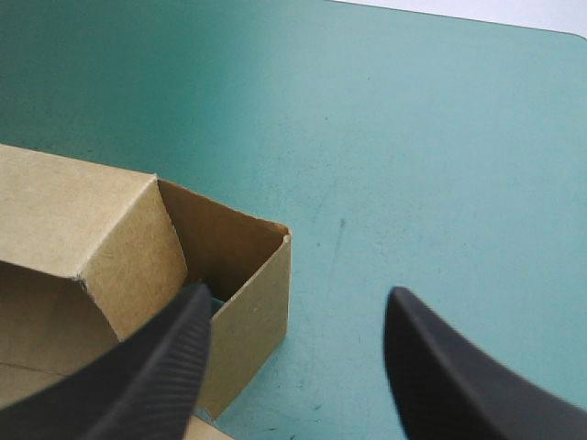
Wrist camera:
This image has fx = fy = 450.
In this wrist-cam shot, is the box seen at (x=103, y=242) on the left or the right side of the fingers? Left, I think.
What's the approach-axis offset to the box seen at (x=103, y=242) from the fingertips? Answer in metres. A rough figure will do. About 0.14 m along the axis.
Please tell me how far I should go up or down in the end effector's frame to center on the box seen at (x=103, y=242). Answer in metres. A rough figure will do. Move the gripper 0.05 m down.
